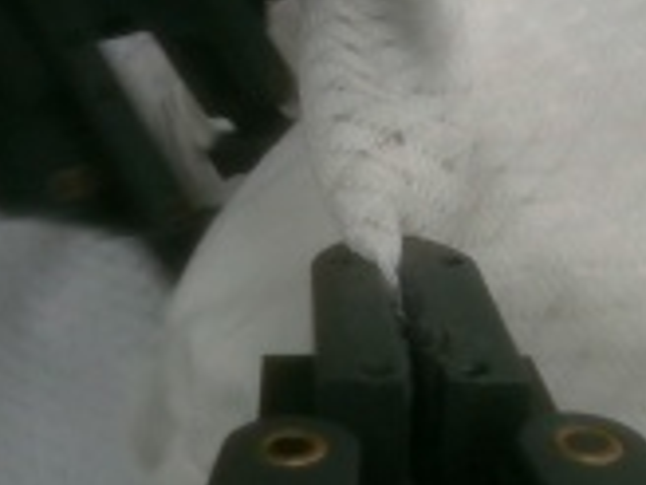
Who is nearer to the camera, the surface at 139,195 or the surface at 281,400?
the surface at 281,400
10 centimeters — is the surface at 64,128 closer than that to the camera?
no
Please give distance of the surface at 521,242 from the surface at 525,76.
3.2 centimeters
How far is the surface at 202,53 from me, looking through this camera?
17.9 centimeters
How far away does the surface at 466,356 sit from the point where this was shot?
8.1 centimeters
